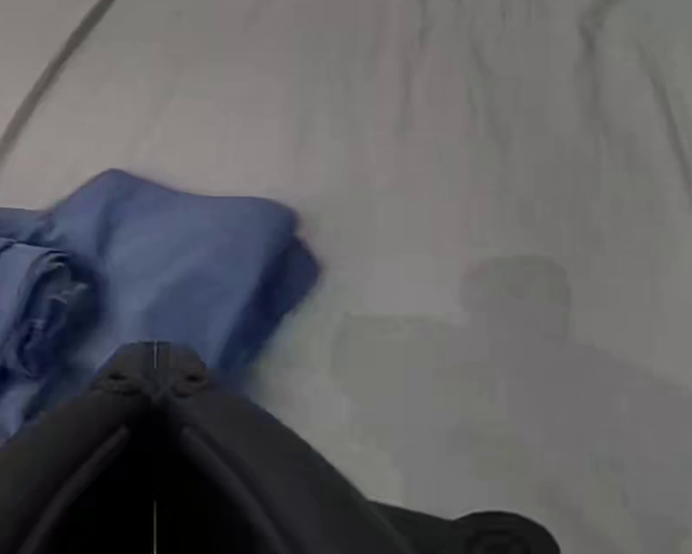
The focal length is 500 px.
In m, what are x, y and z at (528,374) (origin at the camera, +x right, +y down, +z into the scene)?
(0.091, 0.050, 0.242)

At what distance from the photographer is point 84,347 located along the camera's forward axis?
0.269m

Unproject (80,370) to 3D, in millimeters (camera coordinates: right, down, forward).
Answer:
(-150, 62, 267)

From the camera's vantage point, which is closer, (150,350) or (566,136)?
(150,350)

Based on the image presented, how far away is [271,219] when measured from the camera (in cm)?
27.2

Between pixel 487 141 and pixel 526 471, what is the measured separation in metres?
0.170

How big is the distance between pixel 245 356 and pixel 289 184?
102 millimetres

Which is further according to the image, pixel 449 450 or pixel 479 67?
pixel 479 67

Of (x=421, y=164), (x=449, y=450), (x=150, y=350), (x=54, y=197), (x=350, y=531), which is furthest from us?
(x=54, y=197)

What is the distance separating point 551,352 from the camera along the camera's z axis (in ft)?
0.795

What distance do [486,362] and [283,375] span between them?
0.102m

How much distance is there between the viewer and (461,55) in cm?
29.4

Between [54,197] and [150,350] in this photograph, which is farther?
[54,197]

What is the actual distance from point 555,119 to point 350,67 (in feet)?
0.439

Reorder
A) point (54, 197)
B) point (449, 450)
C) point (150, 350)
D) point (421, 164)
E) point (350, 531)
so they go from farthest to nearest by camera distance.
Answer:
1. point (54, 197)
2. point (421, 164)
3. point (449, 450)
4. point (150, 350)
5. point (350, 531)

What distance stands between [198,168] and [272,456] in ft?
0.868

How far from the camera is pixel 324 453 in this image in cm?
24.6

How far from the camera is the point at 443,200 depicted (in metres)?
0.273

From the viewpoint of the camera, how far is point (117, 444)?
0.256 ft

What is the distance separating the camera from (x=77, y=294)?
266 millimetres

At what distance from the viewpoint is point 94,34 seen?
0.373m

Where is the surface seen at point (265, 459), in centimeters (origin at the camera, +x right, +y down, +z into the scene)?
(-1.1, 2.9, 7.7)

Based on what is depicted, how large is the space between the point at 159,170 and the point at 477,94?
0.211 meters
